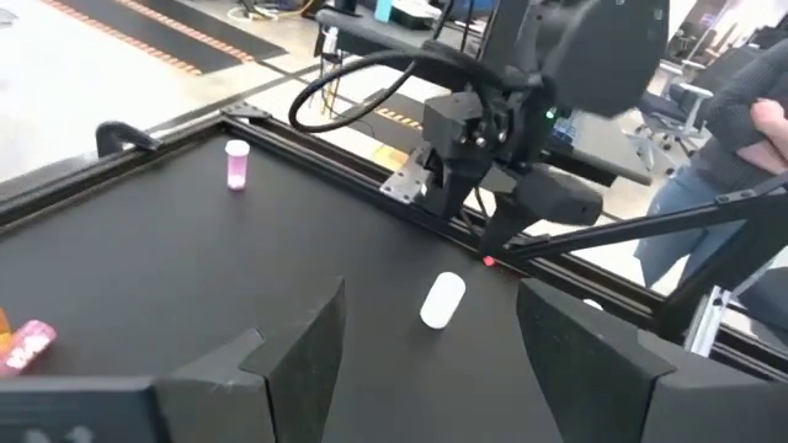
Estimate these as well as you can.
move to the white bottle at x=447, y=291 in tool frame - Right by 0.041 meters; down by 0.153 meters; forward by 0.274 meters
